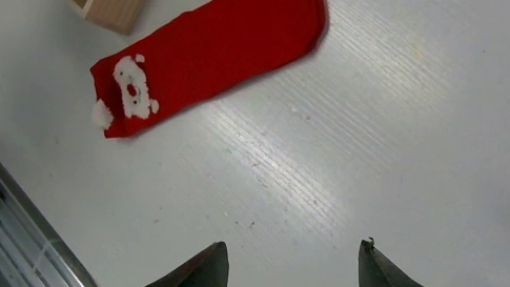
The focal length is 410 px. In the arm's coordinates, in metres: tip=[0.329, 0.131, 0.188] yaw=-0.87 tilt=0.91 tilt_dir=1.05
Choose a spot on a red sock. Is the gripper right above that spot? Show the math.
Red sock: pixel (266, 22)
Spot straight below the gripper: (395, 217)
Offset right in the image ≈ -0.103 m
Offset up in the image ≈ 0.157 m
Image right, in the arm's axes = (cos(yaw), sin(yaw)) = (cos(-0.87), sin(-0.87)) = (0.645, -0.764)
Image up, in the arm's axes = (-sin(yaw), cos(yaw)) = (0.764, 0.645)
Move = offset right * image right + offset up * image up = -0.103 * (0.645, -0.764) + 0.157 * (0.764, 0.645) = (0.054, 0.180) m
Goal = tip + move = (0.329, 0.131) + (0.054, 0.180) = (0.383, 0.311) m
Distance to move = sqrt(0.054^2 + 0.180^2) = 0.188 m
Lined up (within 0.02 m)? 0.188 >= 0.02, so no
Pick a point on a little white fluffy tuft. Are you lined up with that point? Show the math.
Little white fluffy tuft: pixel (102, 119)
Spot straight below the gripper: (395, 217)
Offset right in the image ≈ -0.277 m
Offset up in the image ≈ 0.089 m
Image right, in the arm's axes = (cos(yaw), sin(yaw)) = (cos(-0.87), sin(-0.87)) = (0.645, -0.764)
Image up, in the arm's axes = (-sin(yaw), cos(yaw)) = (0.764, 0.645)
Move = offset right * image right + offset up * image up = -0.277 * (0.645, -0.764) + 0.089 * (0.764, 0.645) = (-0.111, 0.269) m
Goal = tip + move = (0.329, 0.131) + (-0.111, 0.269) = (0.218, 0.400) m
Distance to move = sqrt((-0.111)^2 + 0.269^2) = 0.291 m
Lined up (within 0.02 m)? 0.291 >= 0.02, so no
